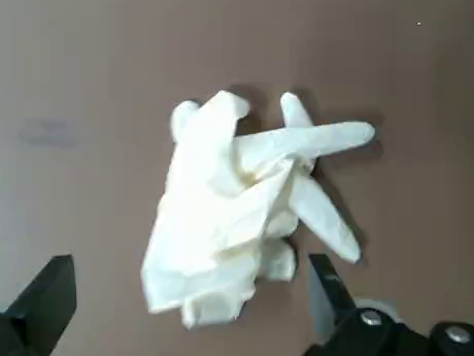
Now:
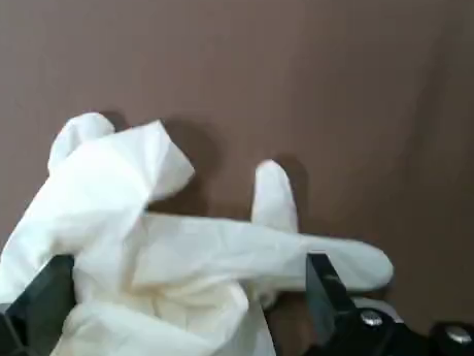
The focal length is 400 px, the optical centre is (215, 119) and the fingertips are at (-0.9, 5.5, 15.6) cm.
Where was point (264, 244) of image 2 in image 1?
[295, 136]
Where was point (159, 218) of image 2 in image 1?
[241, 138]
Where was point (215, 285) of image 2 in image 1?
[276, 163]
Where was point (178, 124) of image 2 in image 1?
[238, 87]
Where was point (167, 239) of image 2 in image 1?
[247, 147]
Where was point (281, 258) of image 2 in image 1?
[307, 139]
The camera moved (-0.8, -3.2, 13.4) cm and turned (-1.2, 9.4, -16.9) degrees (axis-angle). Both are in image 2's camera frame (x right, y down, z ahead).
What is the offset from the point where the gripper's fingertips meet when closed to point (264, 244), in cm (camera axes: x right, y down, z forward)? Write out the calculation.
In image 1: (295, 136)
Lens distortion: small
Without the rotation = (295, 136) rotated by (1.2, -9.4, 16.9) degrees = (222, 140)
Parallax in y = 140 - 244 = -104 px
Pixels from centre = 140 - 119 = 21 px
Depth = (focal length * move down - pixels from centre * move ahead) / parallax = (400 * (-3.2) - 21 * 13.4) / (-104) = (-1280 - 281.4) / (-104) = -1561.4 / (-104) = 15.0 cm
Right of the camera = (x - centre x) * depth / focal length = (264 - 215) * 15.0 / 400 = 1.8 cm
Down from the camera = (y - centre y) * depth / focal length = (244 - 119) * 15.0 / 400 = 4.7 cm
Offset = (right, down, depth) - fingertips = (1.8, 4.7, 15.0) - (-0.9, 5.5, 15.6) = (2.7, -0.8, -0.6) cm
Between the fingers? maybe
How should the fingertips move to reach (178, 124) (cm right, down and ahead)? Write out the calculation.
In image 1: (238, 87)
Lens distortion: small
Without the rotation = (238, 87) rotated by (1.2, -9.4, 16.9) degrees = (183, 77)
Parallax in y = 77 - 124 = -47 px
Pixels from centre = 77 - 119 = -42 px
Depth = (focal length * move down - pixels from centre * move ahead) / parallax = (400 * (-3.2) - (-42) * 13.4) / (-47) = (-1280 - (-562.8)) / (-47) = -717.2 / (-47) = 15.3 cm
Right of the camera = (x - centre x) * depth / focal length = (178 - 215) * 15.3 / 400 = -1.4 cm
Down from the camera = (y - centre y) * depth / focal length = (124 - 119) * 15.3 / 400 = 0.2 cm
Offset = (right, down, depth) - fingertips = (-1.4, 0.2, 15.3) - (-0.9, 5.5, 15.6) = (-0.5, -5.3, -0.3) cm
Between the fingers? no
